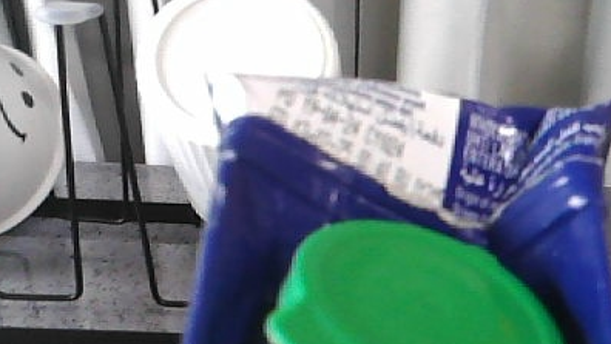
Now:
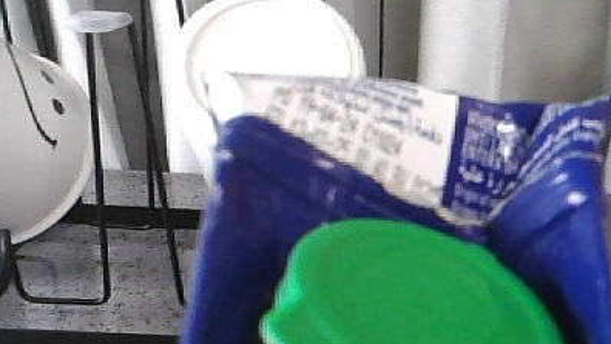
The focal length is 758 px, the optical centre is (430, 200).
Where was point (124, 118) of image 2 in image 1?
[98, 110]
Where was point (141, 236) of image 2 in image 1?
[115, 230]
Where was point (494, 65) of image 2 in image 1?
[473, 59]
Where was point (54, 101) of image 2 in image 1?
[24, 93]
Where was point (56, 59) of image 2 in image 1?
[28, 50]
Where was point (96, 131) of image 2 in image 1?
[66, 124]
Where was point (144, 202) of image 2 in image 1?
[118, 196]
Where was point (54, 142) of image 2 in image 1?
[24, 136]
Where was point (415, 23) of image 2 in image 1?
[394, 15]
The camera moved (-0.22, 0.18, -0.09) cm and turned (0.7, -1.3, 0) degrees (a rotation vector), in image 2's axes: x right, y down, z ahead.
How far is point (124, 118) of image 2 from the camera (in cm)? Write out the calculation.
Match in image 1: (98, 110)
Lens distortion: small
Without the rotation = (98, 110) rotated by (-0.7, 1.3, 0) degrees = (119, 120)
Shift in x = 119 − 124 = -5 px, too small to triangulate
Depth by eye ≈ 52.7 cm
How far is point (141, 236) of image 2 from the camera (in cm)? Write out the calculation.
Match in image 1: (115, 230)
Lens distortion: small
Without the rotation = (115, 230) rotated by (-0.7, 1.3, 0) degrees = (135, 239)
Shift in x = 135 − 141 = -6 px, too small to triangulate
Depth by eye ≈ 46.1 cm
